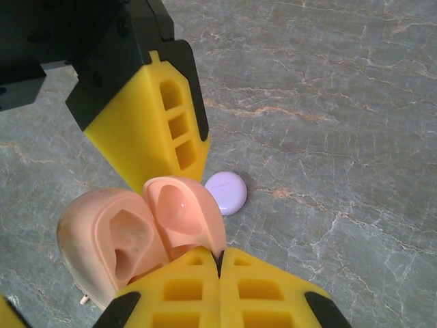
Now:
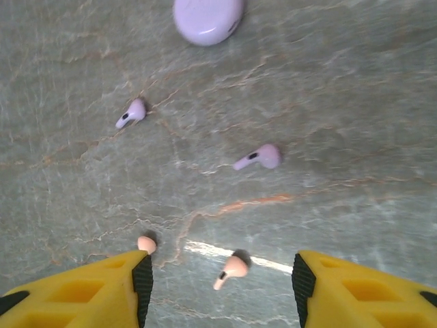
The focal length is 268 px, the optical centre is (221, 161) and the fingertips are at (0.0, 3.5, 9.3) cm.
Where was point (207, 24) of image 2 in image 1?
[224, 204]
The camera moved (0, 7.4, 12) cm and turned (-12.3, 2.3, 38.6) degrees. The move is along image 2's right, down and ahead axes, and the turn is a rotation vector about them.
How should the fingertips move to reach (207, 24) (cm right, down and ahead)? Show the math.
Match in image 1: (224, 204)
Lens distortion: small
Without the rotation = (224, 204) rotated by (12.3, -2.3, -38.6) degrees = (221, 143)
Shift in y = 143 - 24 = 119 px
Pixels from centre = 143 - 161 = -18 px
Depth = (focal length × move down - pixels from centre × move ahead) / shift = (268 × 7.4 - (-18) × 12) / 119 = (1983.2 - (-216)) / 119 = 2199.2 / 119 = 18.5 cm
Right of the camera = (x - centre x) × depth / focal length = (207 - 221) × 18.5 / 268 = -1.0 cm
Down from the camera = (y - centre y) × depth / focal length = (24 - 161) × 18.5 / 268 = -9.5 cm
From the fingertips = (right, down, depth) - fingertips = (-1.0, -9.5, 18.5) - (0.0, 3.5, 9.3) = (-1.0, -13.0, 9.2) cm
Between the fingers? no
